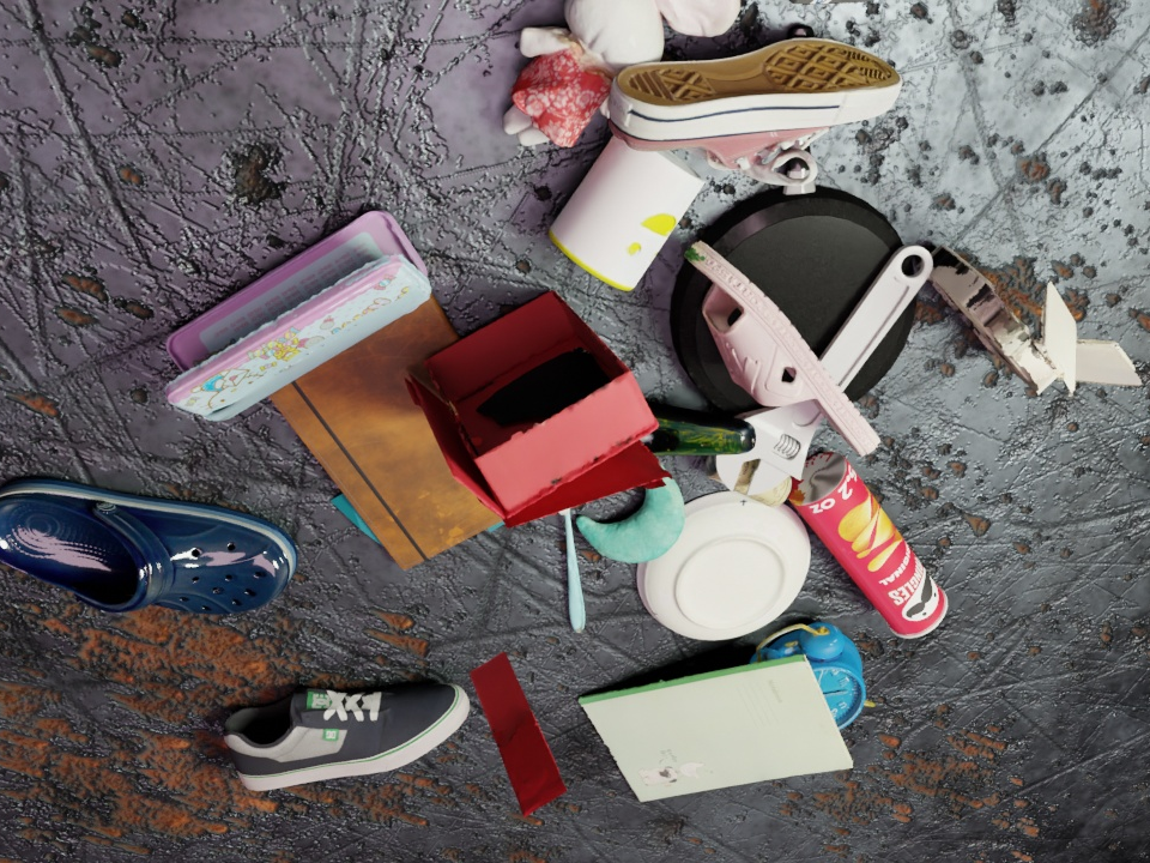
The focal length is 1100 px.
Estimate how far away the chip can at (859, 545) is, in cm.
110.7
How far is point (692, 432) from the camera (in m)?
0.95
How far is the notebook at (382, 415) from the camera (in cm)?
97.7
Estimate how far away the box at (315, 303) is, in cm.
86.7
